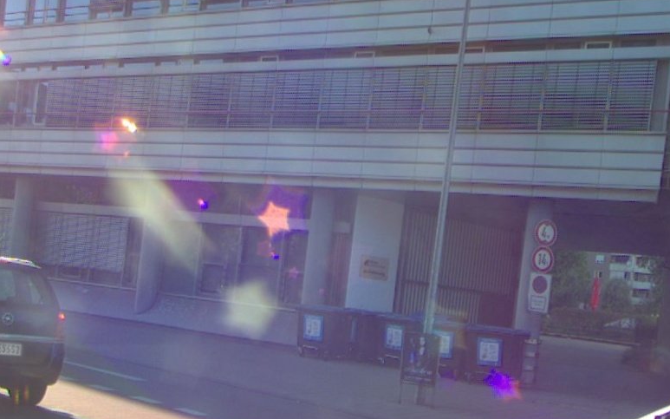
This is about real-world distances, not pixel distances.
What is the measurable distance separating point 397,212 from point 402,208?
22 cm

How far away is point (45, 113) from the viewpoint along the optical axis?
93.1ft

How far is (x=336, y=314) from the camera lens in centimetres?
2097

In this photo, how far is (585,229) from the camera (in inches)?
972

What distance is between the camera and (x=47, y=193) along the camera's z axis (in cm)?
2971

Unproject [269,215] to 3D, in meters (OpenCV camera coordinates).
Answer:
(-1.88, 0.18, 24.86)

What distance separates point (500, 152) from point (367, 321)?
5.21m

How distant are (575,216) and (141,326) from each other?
42.4 ft

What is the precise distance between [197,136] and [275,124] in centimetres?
254

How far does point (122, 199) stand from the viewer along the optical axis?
27990 mm

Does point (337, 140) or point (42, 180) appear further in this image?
point (42, 180)

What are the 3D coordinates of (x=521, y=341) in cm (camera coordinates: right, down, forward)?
(425, 288, 1924)

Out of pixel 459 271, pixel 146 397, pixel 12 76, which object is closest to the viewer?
pixel 146 397

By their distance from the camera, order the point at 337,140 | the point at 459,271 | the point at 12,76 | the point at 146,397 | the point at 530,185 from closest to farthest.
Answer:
the point at 146,397 → the point at 530,185 → the point at 337,140 → the point at 459,271 → the point at 12,76

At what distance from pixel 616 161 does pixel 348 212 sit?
24.8 feet

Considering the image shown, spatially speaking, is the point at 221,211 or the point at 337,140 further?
the point at 221,211

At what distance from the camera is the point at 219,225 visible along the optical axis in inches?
1004

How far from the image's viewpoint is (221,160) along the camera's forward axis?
961 inches

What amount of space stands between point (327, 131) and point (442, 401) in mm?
8838

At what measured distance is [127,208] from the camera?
2769 cm

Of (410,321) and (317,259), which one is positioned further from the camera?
(317,259)

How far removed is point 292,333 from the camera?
23057 millimetres

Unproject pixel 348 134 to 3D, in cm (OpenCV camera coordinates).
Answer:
(35, -182, 2238)
